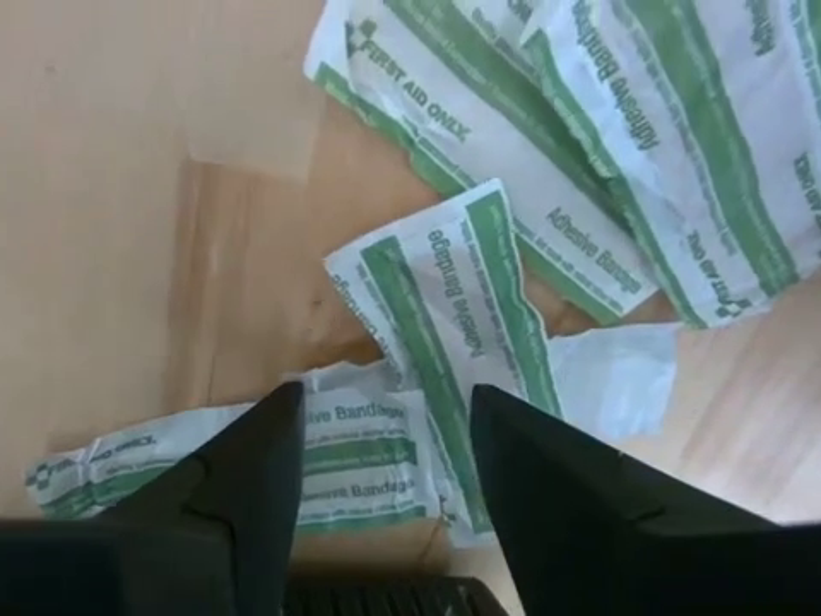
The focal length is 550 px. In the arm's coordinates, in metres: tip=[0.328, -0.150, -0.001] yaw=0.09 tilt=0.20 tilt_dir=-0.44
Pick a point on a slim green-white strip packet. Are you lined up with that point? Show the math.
Slim green-white strip packet: pixel (440, 259)
Where the gripper would land: (379, 375)
Error right in the picture ~ 0.011 m
Error up in the picture ~ 0.026 m
Picture right, in the arm's axes = (cos(yaw), sin(yaw)) = (cos(0.09), sin(0.09)) = (0.996, 0.090)
Picture up, in the arm's axes = (-sin(yaw), cos(yaw)) = (-0.090, 0.996)
Move = error right * picture right + error up * picture up = 0.011 * (0.996, 0.090) + 0.026 * (-0.090, 0.996) = (0.009, 0.027) m
Goal = tip + move = (0.328, -0.150) + (0.009, 0.027) = (0.337, -0.123) m
Distance to move = sqrt(0.009**2 + 0.027**2) = 0.028 m
Lined up (within 0.02 m)? 0.028 >= 0.02, so no
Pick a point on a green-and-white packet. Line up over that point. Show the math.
Green-and-white packet: pixel (435, 84)
Where the gripper would land: (379, 375)
Error right in the picture ~ 0.008 m
Error up in the picture ~ 0.058 m
Picture right, in the arm's axes = (cos(yaw), sin(yaw)) = (cos(0.09), sin(0.09)) = (0.996, 0.090)
Picture up, in the arm's axes = (-sin(yaw), cos(yaw)) = (-0.090, 0.996)
Move = error right * picture right + error up * picture up = 0.008 * (0.996, 0.090) + 0.058 * (-0.090, 0.996) = (0.003, 0.058) m
Goal = tip + move = (0.328, -0.150) + (0.003, 0.058) = (0.331, -0.092) m
Distance to move = sqrt(0.003**2 + 0.058**2) = 0.058 m
Lined up to begin with (within 0.02 m)? 0.058 >= 0.02, so no
